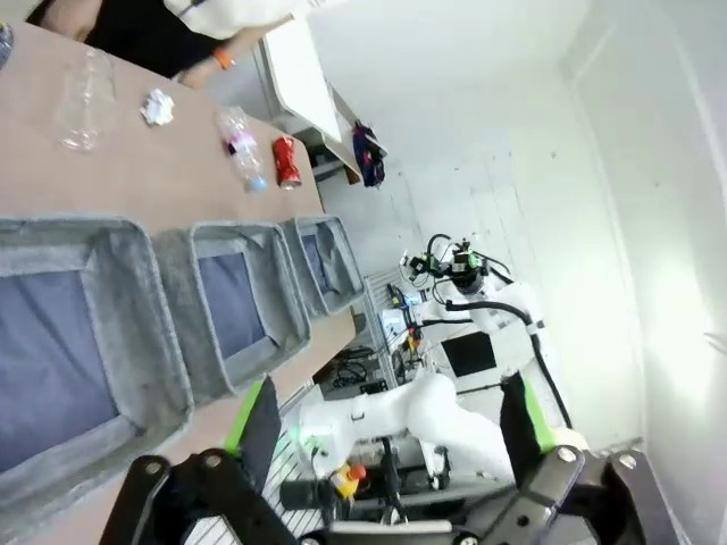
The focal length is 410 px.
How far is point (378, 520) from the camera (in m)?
1.118
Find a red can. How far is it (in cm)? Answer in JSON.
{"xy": [284, 148], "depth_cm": 94.8}
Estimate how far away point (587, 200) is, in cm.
360.5
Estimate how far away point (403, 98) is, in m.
3.776
